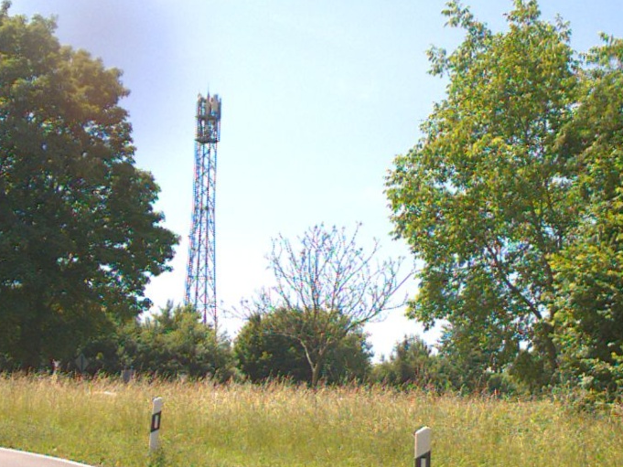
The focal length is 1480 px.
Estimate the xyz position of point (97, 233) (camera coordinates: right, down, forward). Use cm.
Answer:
(-833, 1, 5799)

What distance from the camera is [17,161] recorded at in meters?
58.2

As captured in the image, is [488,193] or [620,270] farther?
[488,193]

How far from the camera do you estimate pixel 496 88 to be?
29533mm

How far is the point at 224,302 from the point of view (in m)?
37.3

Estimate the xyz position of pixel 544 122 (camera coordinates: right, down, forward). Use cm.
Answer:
(489, -221, 3109)

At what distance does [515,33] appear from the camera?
30.1 m

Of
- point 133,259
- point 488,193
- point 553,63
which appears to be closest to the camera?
point 553,63

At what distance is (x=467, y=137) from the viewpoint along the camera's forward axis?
29724mm

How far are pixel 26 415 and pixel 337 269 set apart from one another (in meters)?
8.66

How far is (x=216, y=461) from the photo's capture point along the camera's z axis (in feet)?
71.1

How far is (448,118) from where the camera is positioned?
31800 mm

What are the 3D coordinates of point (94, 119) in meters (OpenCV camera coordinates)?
(-8.61, -4.31, 59.77)

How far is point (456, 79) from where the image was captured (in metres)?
32.2

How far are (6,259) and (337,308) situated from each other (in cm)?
1960

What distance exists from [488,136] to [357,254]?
950 cm

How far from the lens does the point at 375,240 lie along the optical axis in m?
37.0

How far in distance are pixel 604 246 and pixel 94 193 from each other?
38.2m

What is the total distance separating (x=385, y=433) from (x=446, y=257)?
9.94 metres

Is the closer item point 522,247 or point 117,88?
point 522,247

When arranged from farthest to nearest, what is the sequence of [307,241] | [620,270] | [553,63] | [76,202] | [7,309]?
[76,202], [7,309], [307,241], [553,63], [620,270]

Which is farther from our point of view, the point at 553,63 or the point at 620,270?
the point at 553,63

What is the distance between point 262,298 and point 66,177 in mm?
19593
